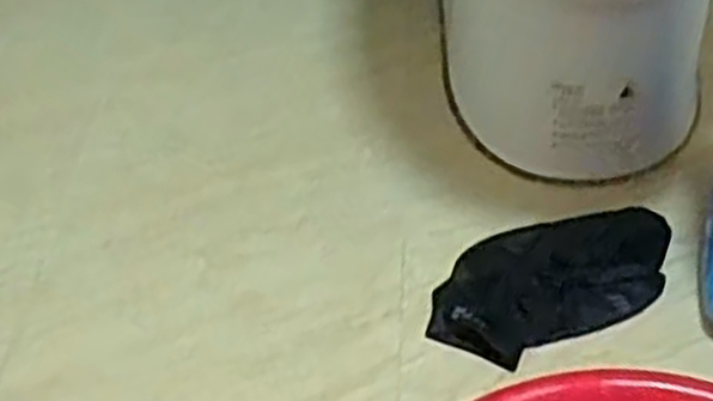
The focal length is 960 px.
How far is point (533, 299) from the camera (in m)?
0.746
